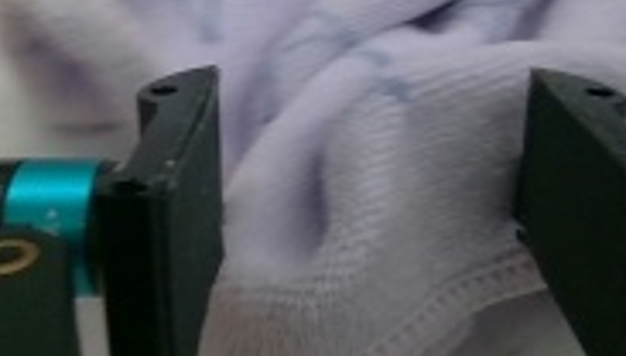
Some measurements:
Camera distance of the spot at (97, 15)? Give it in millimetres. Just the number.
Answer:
116
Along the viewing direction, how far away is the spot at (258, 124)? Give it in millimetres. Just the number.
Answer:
136
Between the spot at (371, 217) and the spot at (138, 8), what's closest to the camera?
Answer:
spot at (371, 217)
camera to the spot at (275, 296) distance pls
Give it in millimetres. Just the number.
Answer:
95
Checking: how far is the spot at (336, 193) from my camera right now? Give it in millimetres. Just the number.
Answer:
102
